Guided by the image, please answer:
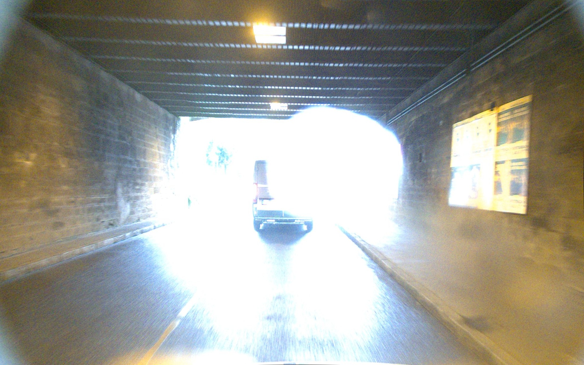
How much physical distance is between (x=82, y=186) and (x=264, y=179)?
5443 millimetres

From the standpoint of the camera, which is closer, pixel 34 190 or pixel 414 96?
pixel 34 190

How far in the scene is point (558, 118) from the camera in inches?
275

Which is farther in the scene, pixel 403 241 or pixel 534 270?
pixel 403 241

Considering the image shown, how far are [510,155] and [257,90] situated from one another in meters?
10.2

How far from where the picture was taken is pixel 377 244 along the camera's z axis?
11366 mm

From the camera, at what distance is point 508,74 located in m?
8.70

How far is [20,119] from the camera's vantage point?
8.92 metres

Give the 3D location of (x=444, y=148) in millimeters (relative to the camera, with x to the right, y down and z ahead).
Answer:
(3659, -738, 12155)

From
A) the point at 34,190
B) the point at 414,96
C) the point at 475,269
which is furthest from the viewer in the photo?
the point at 414,96

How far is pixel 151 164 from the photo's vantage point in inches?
686

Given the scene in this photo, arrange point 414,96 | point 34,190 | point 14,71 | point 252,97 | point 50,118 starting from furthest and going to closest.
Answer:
point 252,97
point 414,96
point 50,118
point 34,190
point 14,71

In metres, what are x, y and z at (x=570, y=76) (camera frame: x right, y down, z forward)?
(3.73, -1.33, 6.69)

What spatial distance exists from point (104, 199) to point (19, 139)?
421 cm

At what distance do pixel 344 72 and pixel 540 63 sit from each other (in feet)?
22.9

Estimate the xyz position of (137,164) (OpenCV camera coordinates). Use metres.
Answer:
(-5.14, -0.48, 15.84)

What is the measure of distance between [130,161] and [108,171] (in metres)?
2.00

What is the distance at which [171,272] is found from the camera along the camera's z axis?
8.53m

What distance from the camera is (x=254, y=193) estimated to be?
50.1 feet

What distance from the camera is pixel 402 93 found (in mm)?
17038

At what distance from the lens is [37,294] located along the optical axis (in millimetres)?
6707

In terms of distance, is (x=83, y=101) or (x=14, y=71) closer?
(x=14, y=71)

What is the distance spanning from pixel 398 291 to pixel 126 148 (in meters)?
10.4
